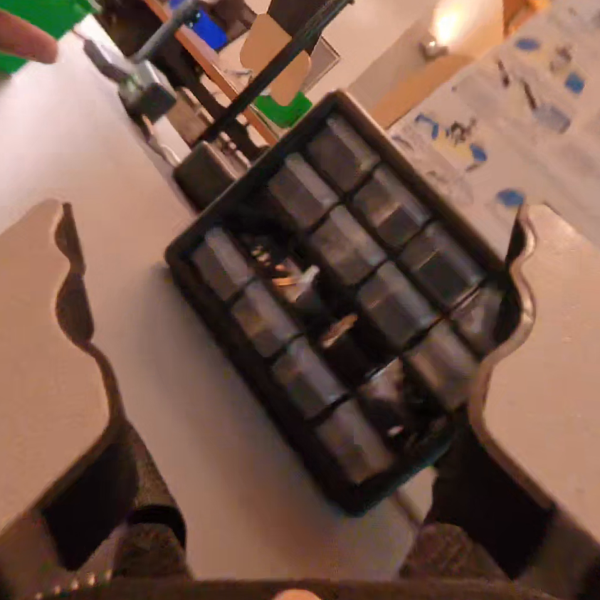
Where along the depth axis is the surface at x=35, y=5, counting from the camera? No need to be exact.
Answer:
about 0.45 m
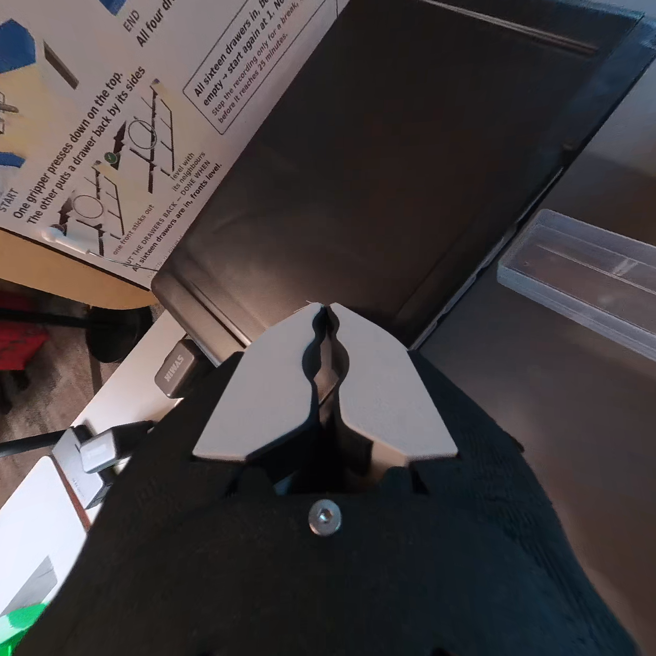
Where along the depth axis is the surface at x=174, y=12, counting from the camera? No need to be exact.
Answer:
about 0.16 m
